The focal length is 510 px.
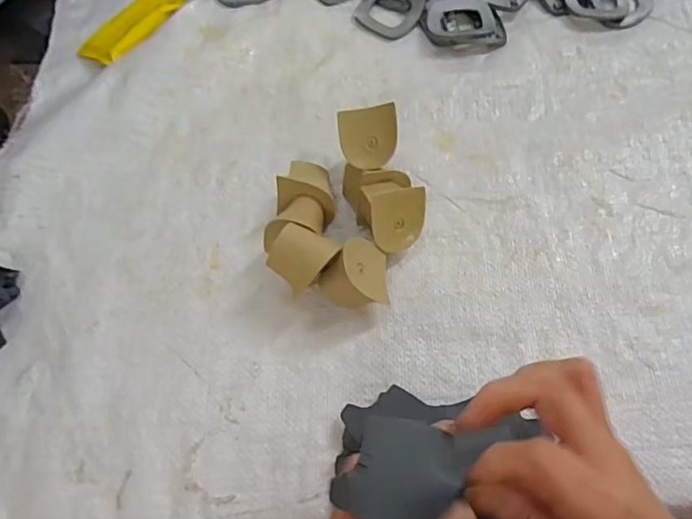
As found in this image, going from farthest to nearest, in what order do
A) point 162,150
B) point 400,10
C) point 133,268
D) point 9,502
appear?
point 400,10
point 162,150
point 133,268
point 9,502

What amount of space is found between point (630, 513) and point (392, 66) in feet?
1.35

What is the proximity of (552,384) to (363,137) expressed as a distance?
24.1 centimetres

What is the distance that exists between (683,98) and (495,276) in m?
0.25

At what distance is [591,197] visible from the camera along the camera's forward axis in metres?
0.39

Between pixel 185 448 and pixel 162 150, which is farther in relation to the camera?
pixel 162 150

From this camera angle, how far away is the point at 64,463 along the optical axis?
0.34 m

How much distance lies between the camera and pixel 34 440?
13.79 inches

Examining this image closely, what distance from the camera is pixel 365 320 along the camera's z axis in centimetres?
36.5

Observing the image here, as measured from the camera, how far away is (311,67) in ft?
1.61

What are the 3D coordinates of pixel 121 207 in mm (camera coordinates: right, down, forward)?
(-179, -40, 441)

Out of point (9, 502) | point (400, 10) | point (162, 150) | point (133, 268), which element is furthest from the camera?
point (400, 10)

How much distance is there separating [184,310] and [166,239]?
6.6 cm

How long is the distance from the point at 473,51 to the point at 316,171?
20.0 cm

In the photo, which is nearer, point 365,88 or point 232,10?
point 365,88

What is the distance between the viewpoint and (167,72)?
0.49m

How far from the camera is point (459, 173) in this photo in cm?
41.7

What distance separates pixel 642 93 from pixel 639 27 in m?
0.09

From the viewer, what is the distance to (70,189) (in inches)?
17.79

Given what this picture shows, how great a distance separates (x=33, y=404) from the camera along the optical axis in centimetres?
36.4

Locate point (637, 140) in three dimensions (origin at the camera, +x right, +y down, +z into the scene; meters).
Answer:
(0.247, -0.099, 0.410)

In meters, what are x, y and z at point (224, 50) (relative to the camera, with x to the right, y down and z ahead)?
(-0.108, -0.189, 0.501)

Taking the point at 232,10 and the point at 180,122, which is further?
the point at 232,10
